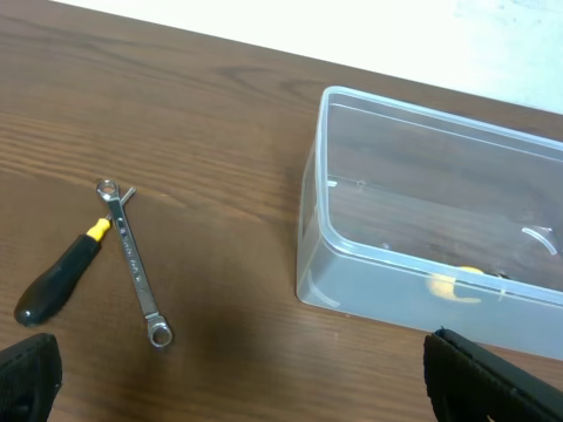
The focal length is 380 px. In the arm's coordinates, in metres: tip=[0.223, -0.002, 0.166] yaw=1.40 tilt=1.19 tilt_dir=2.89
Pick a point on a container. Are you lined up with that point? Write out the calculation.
Container: at (459, 210)
Going straight down, the gripper lands: below the image
Offset right in the image ~ 0.274 m
Offset up in the image ~ 0.241 m
Image right, in the arm's axes = (cos(yaw), sin(yaw)) = (cos(1.40), sin(1.40)) = (0.170, 0.985)
Image up, in the arm's axes = (-sin(yaw), cos(yaw)) = (-0.985, 0.170)
Move = offset right * image right + offset up * image up = 0.274 * (0.170, 0.985) + 0.241 * (-0.985, 0.170) = (-0.191, 0.311) m
Target = tip + move = (0.223, -0.002) + (-0.191, 0.311) = (0.032, 0.309) m
Length of the move = sqrt((-0.191)**2 + 0.311**2) = 0.365 m
Lined up (within 0.02 m)? 0.365 >= 0.02, so no
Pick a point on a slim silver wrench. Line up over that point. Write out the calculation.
Slim silver wrench: at (107, 188)
Going straight down, the gripper lands: below the image
Offset right in the image ~ -0.096 m
Offset up in the image ~ 0.215 m
Image right, in the arm's axes = (cos(yaw), sin(yaw)) = (cos(1.40), sin(1.40)) = (0.170, 0.985)
Image up, in the arm's axes = (-sin(yaw), cos(yaw)) = (-0.985, 0.170)
Move = offset right * image right + offset up * image up = -0.096 * (0.170, 0.985) + 0.215 * (-0.985, 0.170) = (-0.228, -0.058) m
Target = tip + move = (0.223, -0.002) + (-0.228, -0.058) = (-0.005, -0.060) m
Length of the move = sqrt((-0.228)**2 + (-0.058)**2) = 0.235 m
Lined up before the move (within 0.02 m)? 0.235 >= 0.02, so no
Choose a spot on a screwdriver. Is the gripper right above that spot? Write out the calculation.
Screwdriver: at (47, 293)
Going straight down, the gripper lands: below the image
Offset right in the image ~ -0.108 m
Offset up in the image ~ 0.095 m
Image right, in the arm's axes = (cos(yaw), sin(yaw)) = (cos(1.40), sin(1.40)) = (0.170, 0.985)
Image up, in the arm's axes = (-sin(yaw), cos(yaw)) = (-0.985, 0.170)
Move = offset right * image right + offset up * image up = -0.108 * (0.170, 0.985) + 0.095 * (-0.985, 0.170) = (-0.112, -0.090) m
Target = tip + move = (0.223, -0.002) + (-0.112, -0.090) = (0.111, -0.092) m
Length of the move = sqrt((-0.112)**2 + (-0.090)**2) = 0.144 m
Lined up (within 0.02 m)? 0.144 >= 0.02, so no
